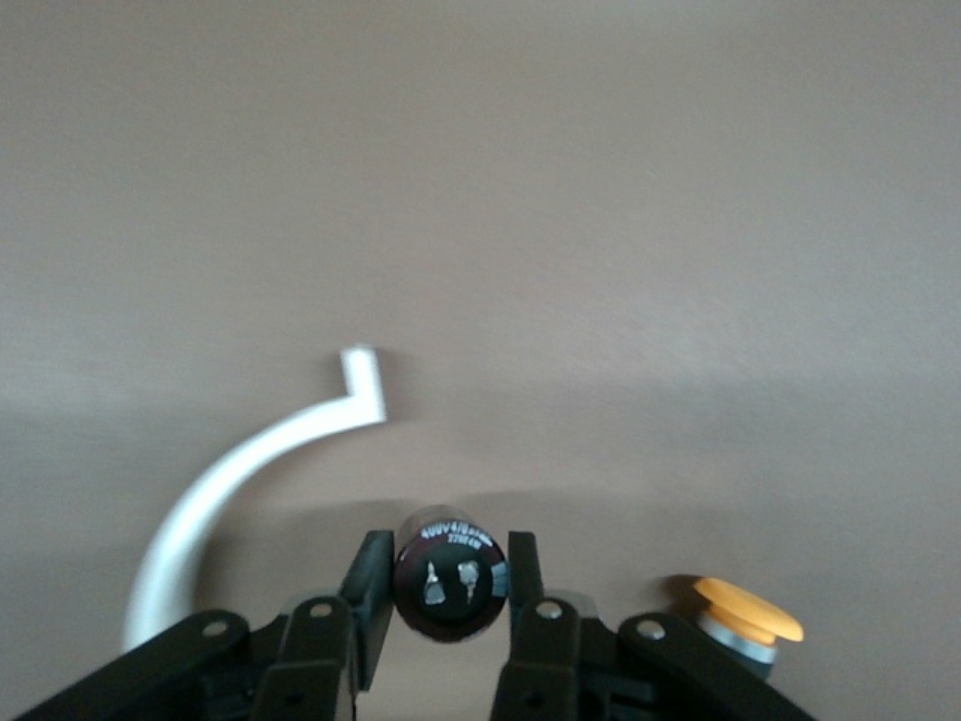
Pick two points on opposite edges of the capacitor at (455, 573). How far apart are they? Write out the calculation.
Actual span ≈ 2.7 cm
Edge pixels: (394, 573), (508, 573)
Span in the image = 508 − 394 = 114 px
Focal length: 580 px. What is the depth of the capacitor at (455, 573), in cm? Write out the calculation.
Depth = focal length × actual span / span in the image = 580 × 2.7 / 114 = 13.7 cm
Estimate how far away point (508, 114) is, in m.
0.235
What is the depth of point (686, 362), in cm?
23.9
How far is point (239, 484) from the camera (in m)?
0.208
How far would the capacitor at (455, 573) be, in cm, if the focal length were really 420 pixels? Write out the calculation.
Depth = focal length × actual span / span in the image = 420 × 2.7 / 114 = 9.9 cm
